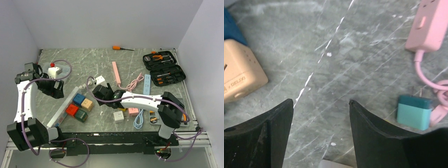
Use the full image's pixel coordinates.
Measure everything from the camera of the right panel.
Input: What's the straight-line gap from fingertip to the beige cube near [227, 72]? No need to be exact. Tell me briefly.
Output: 11 cm from the fingertips.
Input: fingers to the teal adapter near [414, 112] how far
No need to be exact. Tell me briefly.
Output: About 15 cm straight-line.
